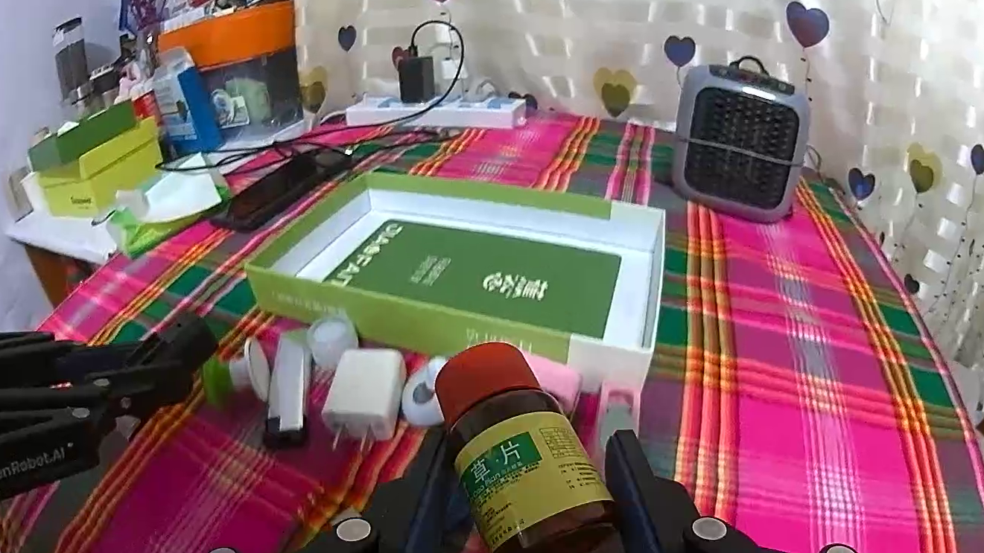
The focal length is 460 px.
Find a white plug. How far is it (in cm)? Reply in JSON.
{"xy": [361, 406], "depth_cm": 18.7}
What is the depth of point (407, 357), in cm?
23.6
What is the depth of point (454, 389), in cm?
11.3
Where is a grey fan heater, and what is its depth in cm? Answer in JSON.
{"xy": [742, 120], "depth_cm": 32.2}
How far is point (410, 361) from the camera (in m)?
0.234
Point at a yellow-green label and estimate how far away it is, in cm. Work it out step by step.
Pixel: (527, 470)
Opposite edges: (468, 498), (583, 449)
Apparent span = sqrt((583 - 468)**2 + (498 - 449)**2) = 125 px
Actual span ~ 2.7 cm
Depth = focal length * actual span / apparent span = 460 * 2.7 / 125 = 9.9 cm
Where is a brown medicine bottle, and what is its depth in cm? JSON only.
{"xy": [543, 507], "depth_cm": 8.6}
